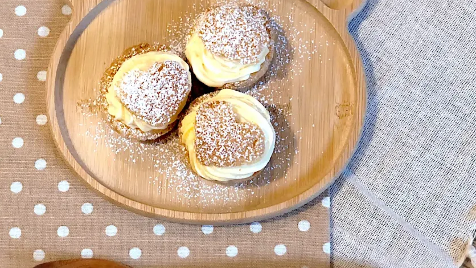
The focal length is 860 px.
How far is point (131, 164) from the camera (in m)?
0.45
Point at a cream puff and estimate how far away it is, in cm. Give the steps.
Location: (227, 136)
Edges: (189, 108), (266, 165)
Size in the image = √((266 − 189)² + (165 − 108)²) = 96 px
Physical size ≈ 4.7 cm
Distance = focal length × physical size / size in the image = 860 × 4.7 / 96 = 42.1 cm
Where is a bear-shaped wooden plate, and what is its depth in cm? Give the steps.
Location: (165, 15)
Edges: (52, 55), (364, 78)
Size in the image = √((364 − 52)² + (78 − 55)²) = 313 px
Physical size ≈ 16.5 cm
Distance = focal length × physical size / size in the image = 860 × 16.5 / 313 = 45.3 cm
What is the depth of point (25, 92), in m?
0.46
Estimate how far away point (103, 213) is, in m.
0.45
